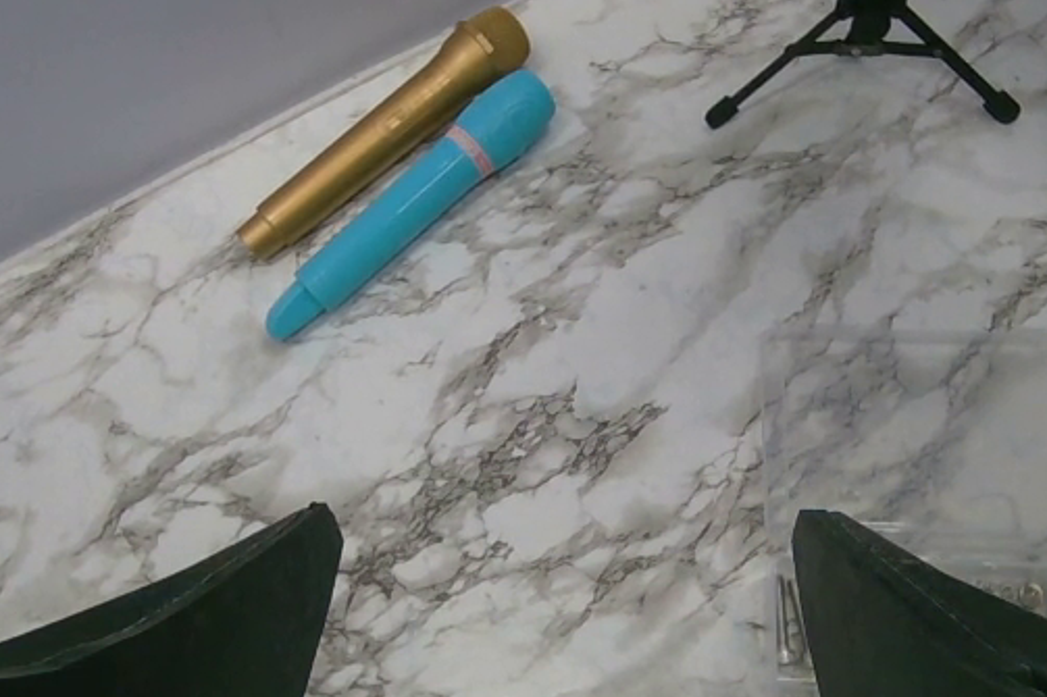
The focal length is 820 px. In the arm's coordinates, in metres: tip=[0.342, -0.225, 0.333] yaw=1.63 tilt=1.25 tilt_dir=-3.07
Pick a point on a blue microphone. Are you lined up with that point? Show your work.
Blue microphone: pixel (504, 119)
Spot straight below the gripper: (628, 675)
Error right in the image: about -0.071 m
Error up in the image: about 0.336 m
Image right, in the arm's axes = (cos(yaw), sin(yaw)) = (cos(1.63), sin(1.63)) = (-0.059, 0.998)
Image up, in the arm's axes = (-sin(yaw), cos(yaw)) = (-0.998, -0.059)
Move = error right * image right + error up * image up = -0.071 * (-0.059, 0.998) + 0.336 * (-0.998, -0.059) = (-0.331, -0.091) m
New position = tip + move = (0.342, -0.225) + (-0.331, -0.091) = (0.011, -0.316) m
Length of the move = sqrt((-0.331)^2 + (-0.091)^2) = 0.343 m
Lined up (within 0.02 m)? 0.343 >= 0.02, so no
